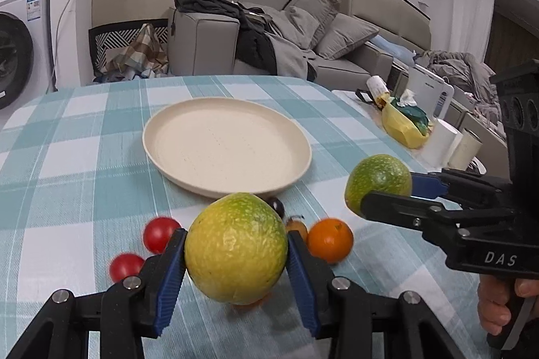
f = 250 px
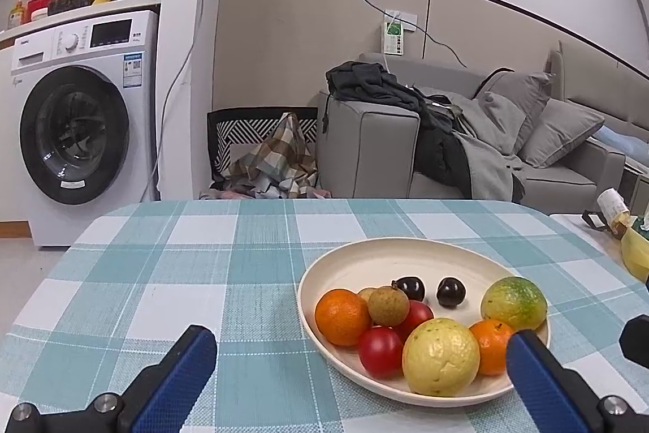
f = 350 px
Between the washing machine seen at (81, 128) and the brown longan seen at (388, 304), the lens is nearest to the brown longan.
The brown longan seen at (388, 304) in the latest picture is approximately 3 cm in width.
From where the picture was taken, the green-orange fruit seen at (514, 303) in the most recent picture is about 23 cm away.
